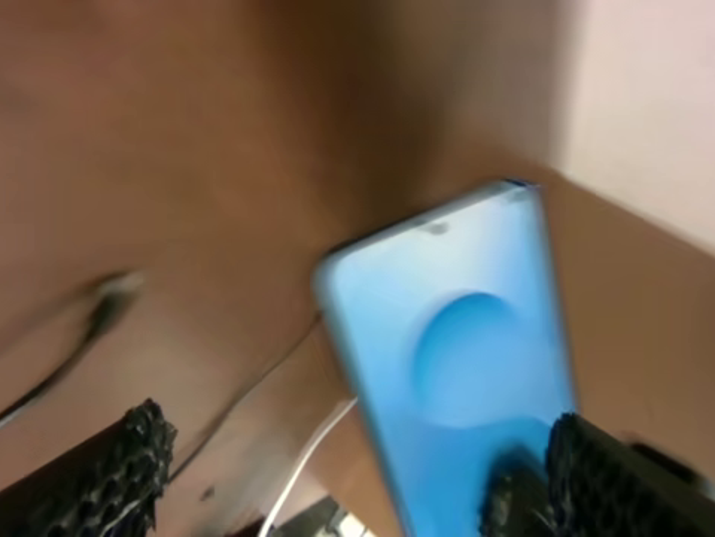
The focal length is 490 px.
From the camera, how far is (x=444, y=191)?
529 mm

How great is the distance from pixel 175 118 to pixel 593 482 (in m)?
0.20

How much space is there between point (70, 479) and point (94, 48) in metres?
0.15

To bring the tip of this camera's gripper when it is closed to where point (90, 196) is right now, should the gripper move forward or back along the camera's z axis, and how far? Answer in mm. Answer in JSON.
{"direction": "forward", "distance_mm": 96}

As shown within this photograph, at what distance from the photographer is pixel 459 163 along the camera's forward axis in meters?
0.52

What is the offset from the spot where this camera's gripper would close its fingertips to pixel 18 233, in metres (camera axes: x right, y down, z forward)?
(-0.124, -0.047, 0.081)

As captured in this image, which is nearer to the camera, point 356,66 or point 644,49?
point 356,66

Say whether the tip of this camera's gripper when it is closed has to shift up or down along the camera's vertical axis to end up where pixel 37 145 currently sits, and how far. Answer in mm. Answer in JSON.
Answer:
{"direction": "up", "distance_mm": 76}

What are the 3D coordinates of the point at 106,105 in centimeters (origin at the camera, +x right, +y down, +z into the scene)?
(-9.2, -6.0, 17.6)

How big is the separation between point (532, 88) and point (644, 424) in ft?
1.96

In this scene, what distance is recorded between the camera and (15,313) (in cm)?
19.4

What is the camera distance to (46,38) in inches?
5.88

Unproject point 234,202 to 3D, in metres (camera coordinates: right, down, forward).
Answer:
(-0.066, -0.036, 0.263)

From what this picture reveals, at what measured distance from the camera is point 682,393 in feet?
2.61

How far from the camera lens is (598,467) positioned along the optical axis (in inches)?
3.04

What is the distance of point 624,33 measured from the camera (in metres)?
0.50

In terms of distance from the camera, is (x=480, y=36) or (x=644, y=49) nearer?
(x=480, y=36)

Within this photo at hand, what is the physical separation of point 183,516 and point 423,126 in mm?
415

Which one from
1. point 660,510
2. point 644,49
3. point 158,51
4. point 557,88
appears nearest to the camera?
point 660,510

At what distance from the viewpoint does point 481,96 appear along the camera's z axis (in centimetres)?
46.0

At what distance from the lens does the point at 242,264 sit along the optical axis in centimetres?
30.0

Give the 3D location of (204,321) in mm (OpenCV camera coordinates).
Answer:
(-95, 33, 303)

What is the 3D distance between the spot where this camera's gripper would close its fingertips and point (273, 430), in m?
0.45

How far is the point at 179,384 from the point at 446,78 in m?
0.30

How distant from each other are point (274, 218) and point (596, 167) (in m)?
0.72

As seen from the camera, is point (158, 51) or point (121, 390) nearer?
point (158, 51)

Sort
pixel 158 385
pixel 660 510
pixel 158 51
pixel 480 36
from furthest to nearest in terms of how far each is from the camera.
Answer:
pixel 480 36
pixel 158 385
pixel 158 51
pixel 660 510
